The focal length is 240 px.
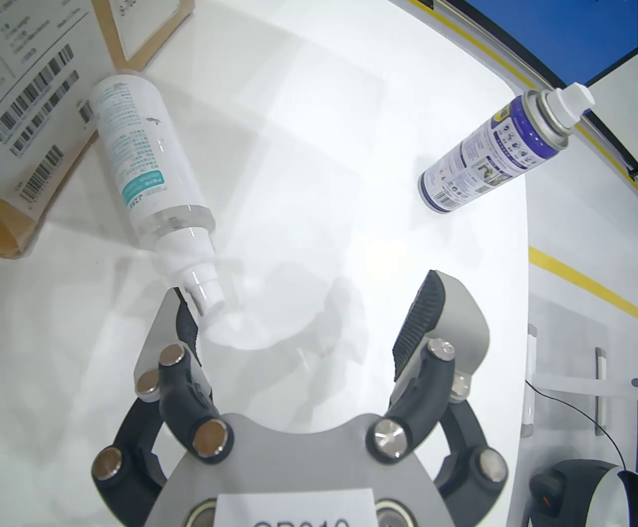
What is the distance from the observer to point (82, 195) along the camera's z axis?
5.45 inches

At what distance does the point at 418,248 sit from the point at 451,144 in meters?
0.135

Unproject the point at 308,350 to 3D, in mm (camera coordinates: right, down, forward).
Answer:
(-2, 56, 160)

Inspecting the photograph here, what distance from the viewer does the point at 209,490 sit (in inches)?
2.03

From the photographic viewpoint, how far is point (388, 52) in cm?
24.7

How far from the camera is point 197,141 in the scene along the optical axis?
166 mm

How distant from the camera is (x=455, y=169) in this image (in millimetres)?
183

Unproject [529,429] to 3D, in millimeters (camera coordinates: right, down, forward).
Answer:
(910, 675, 937)

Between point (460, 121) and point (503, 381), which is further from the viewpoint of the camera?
point (460, 121)

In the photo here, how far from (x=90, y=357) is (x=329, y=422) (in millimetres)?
143

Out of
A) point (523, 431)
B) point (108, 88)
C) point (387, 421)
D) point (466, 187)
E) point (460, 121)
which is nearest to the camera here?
point (387, 421)

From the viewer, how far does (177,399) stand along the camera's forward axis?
0.218 feet

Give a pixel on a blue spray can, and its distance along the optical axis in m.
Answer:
(499,154), 0.153 m

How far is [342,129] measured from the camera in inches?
8.09

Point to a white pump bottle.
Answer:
(148, 164)

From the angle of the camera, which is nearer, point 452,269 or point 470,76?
point 452,269

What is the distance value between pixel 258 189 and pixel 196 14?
6.73 inches

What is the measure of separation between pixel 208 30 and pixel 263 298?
0.747ft

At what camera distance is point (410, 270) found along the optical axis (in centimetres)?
19.7
